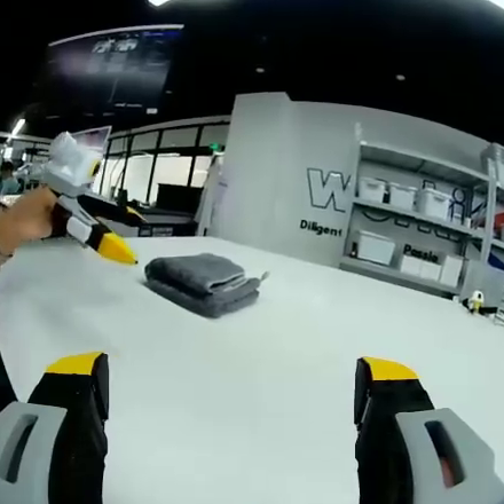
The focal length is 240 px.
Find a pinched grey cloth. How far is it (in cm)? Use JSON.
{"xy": [204, 283], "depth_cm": 40.2}
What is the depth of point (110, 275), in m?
0.488
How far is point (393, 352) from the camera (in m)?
0.327
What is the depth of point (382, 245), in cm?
201.3
